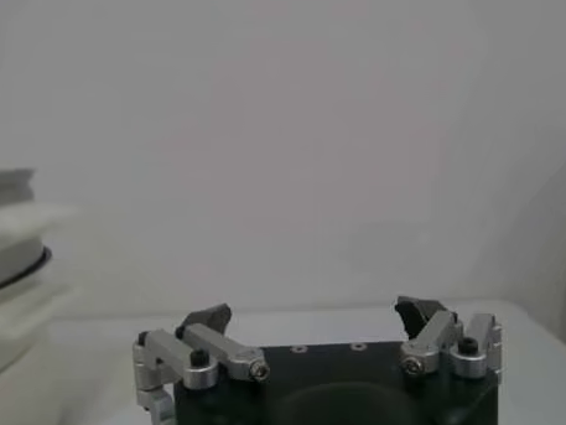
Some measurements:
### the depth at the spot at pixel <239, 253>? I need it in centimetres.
53.7 centimetres

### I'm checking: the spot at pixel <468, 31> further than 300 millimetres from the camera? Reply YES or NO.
YES

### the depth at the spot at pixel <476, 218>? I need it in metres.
0.492 metres

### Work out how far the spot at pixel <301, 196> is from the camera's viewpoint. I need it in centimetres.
51.1 centimetres

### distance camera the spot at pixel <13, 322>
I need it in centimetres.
24.1 centimetres

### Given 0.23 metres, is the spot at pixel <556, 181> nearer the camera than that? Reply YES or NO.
NO

